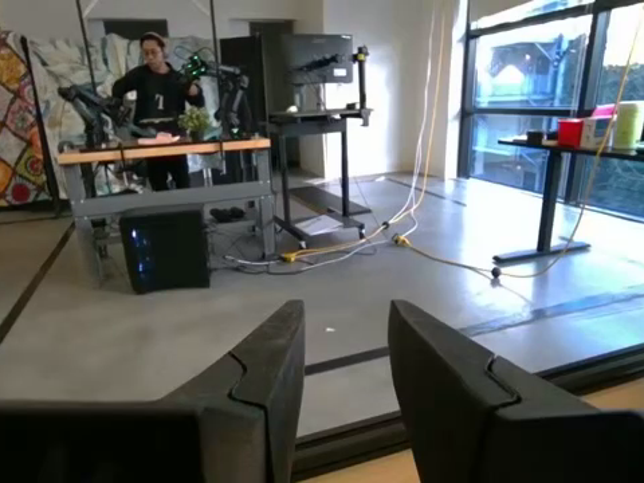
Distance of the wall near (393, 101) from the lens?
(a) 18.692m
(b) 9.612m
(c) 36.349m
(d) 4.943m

d

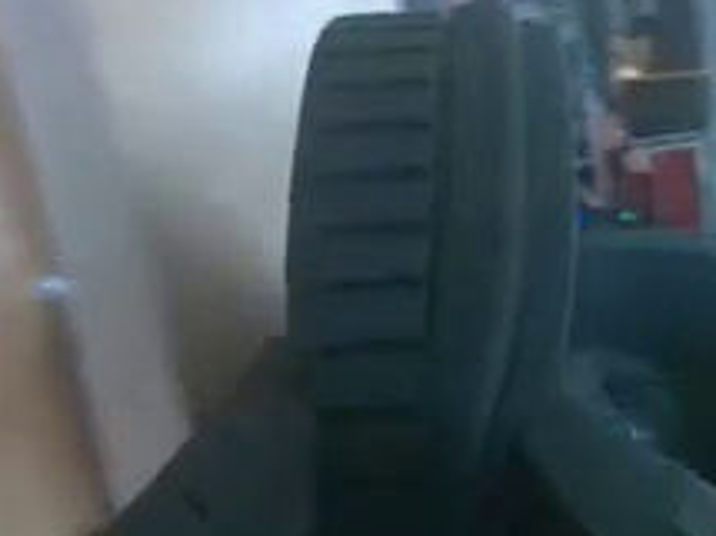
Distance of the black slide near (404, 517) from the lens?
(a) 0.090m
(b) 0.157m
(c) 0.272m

a

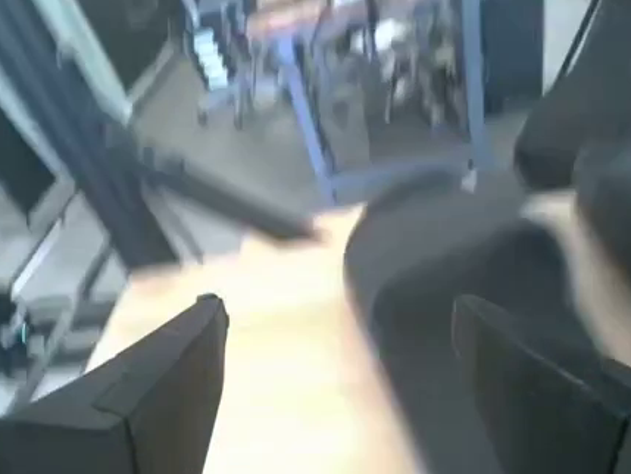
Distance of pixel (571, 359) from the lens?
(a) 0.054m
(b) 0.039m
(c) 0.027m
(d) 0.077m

d

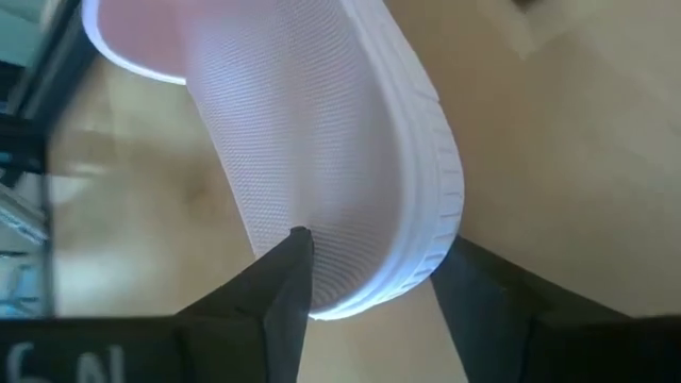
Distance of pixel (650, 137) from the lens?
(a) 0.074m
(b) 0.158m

a

